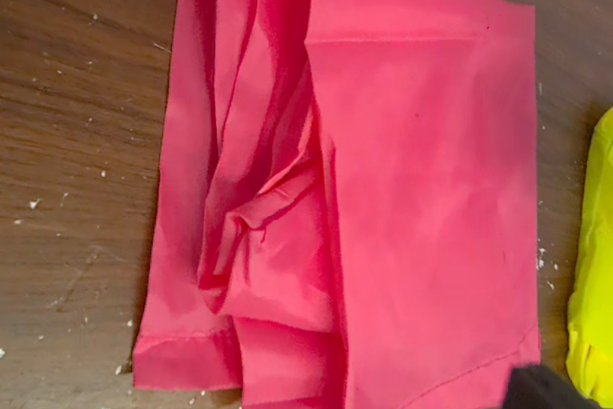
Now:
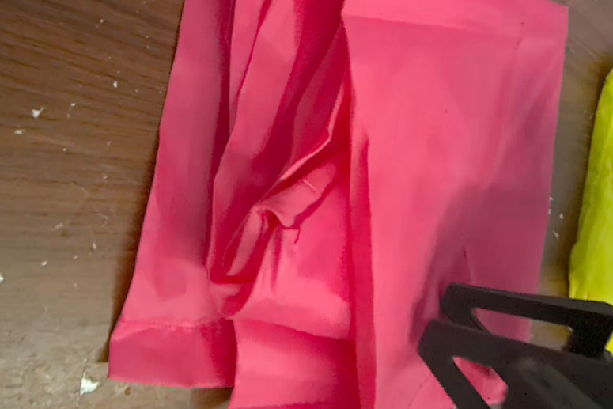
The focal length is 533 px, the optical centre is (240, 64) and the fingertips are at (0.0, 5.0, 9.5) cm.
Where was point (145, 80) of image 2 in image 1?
[130, 167]
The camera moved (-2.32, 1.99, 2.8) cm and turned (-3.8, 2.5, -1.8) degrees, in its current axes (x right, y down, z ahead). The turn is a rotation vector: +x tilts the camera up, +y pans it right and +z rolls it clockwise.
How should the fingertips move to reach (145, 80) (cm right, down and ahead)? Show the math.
In image 1: (130, 167)
Lens distortion: small, but non-square pixels can throw off triangulation
Depth by eye ≈ 20.9 cm
Right of the camera = (x − centre x) × depth ÷ focal length = (145 − 240) × 20.9 ÷ 533 = -3.7 cm
Down from the camera = (y − centre y) × depth ÷ focal length = (80 − 64) × 20.9 ÷ 533 = 0.6 cm
From the fingertips = (right, down, depth) − fingertips = (-3.7, 0.6, 20.9) − (0.0, 5.0, 9.5) = (-3.7, -4.4, 11.4) cm
If I closed now, would that point be between the fingertips? no
